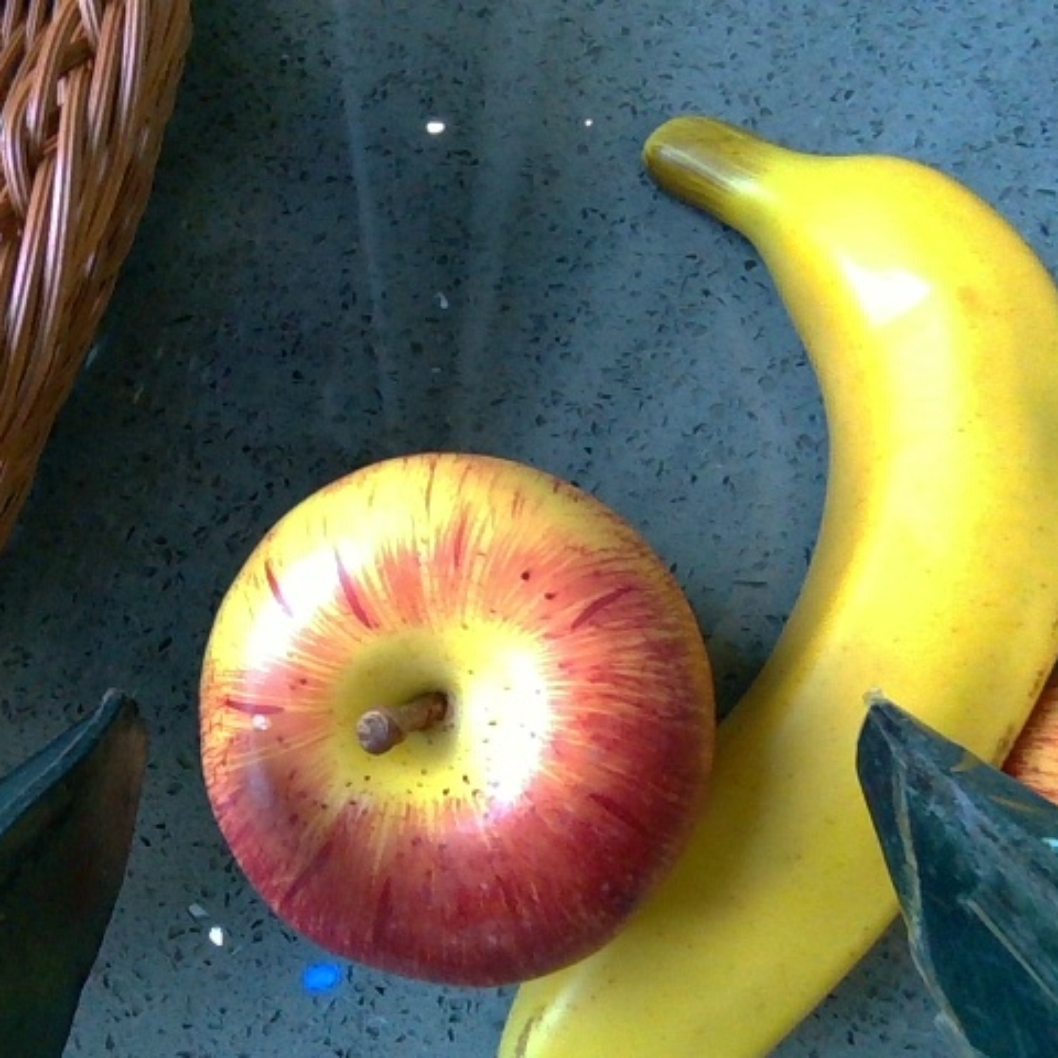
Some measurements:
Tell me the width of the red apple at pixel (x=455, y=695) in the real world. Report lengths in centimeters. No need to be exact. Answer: 7
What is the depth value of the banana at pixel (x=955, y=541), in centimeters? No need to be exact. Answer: 14
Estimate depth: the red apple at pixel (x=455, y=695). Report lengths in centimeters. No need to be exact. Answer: 11
